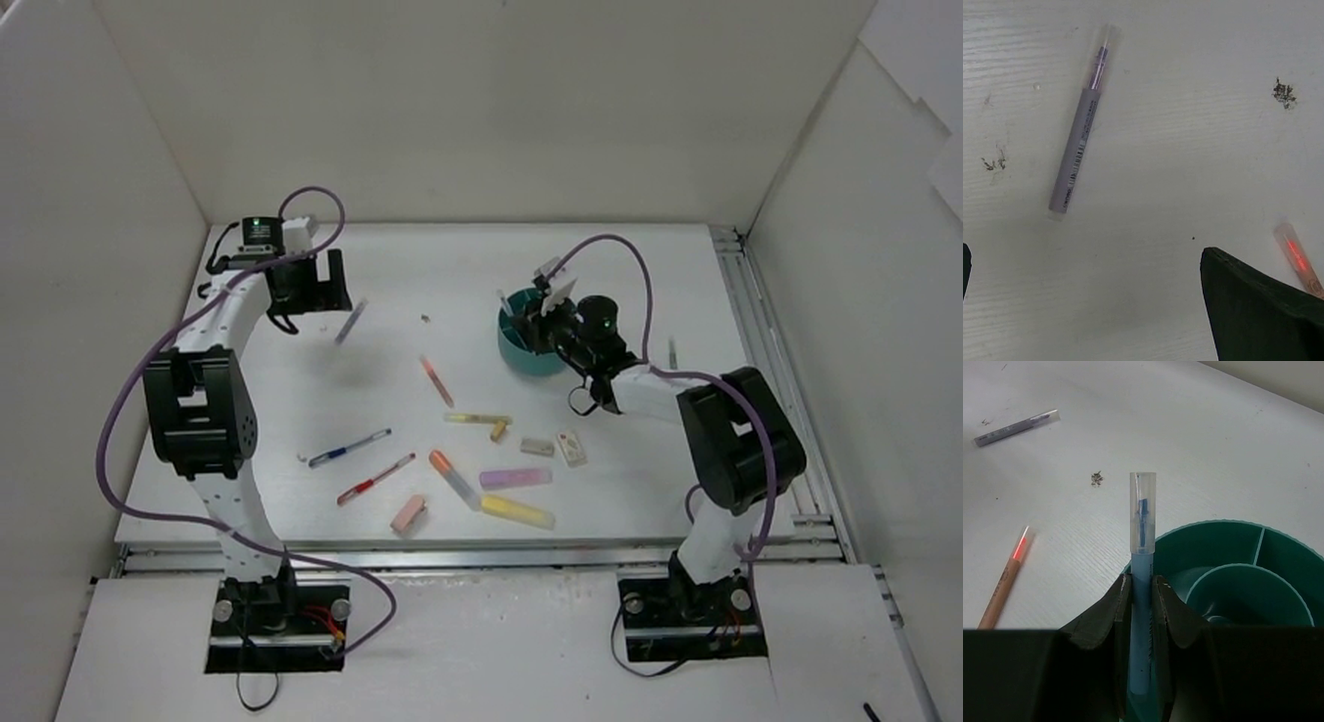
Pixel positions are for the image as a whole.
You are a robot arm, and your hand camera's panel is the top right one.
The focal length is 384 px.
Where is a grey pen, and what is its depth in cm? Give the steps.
Location: (1081, 130)
Endpoints: (1056, 212), (1107, 39)
Apparent size = √((1107 − 1056)² + (212 − 39)²) = 180 px
True size ≈ 10.9 cm
Distance from the camera = focal length × true size ÷ apparent size = 384 × 10.9 ÷ 180 = 23.3 cm
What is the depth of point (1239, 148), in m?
0.26
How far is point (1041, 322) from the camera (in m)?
0.26
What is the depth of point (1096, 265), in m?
0.26
